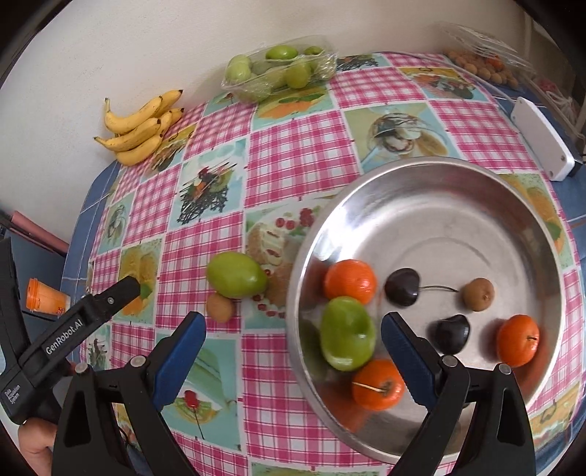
Ranking the small brown fruit at <220, 308> and the surface at <196, 196> by depth, the farther comes out as the surface at <196, 196>.
For the surface at <423, 386> versus the surface at <382, 423>, the deeper object is the surface at <382, 423>.
Measured from the camera, the loose green fruit at <236, 275> is 6.9 in away.
The steel bowl at <432, 190> and the surface at <227, 231> differ in depth, and the closer of them is the steel bowl at <432, 190>.
The steel bowl at <432, 190> and the small brown fruit at <220, 308> sit about 8.4 in from each other.
The distance from the camera to the surface at <465, 324> is 4.5 in.
For the surface at <229, 154> versus the surface at <177, 276>, closer to the camera is the surface at <177, 276>.
The straight-line distance between the loose green fruit at <236, 275> and the surface at <177, 276> is 4.3 in.
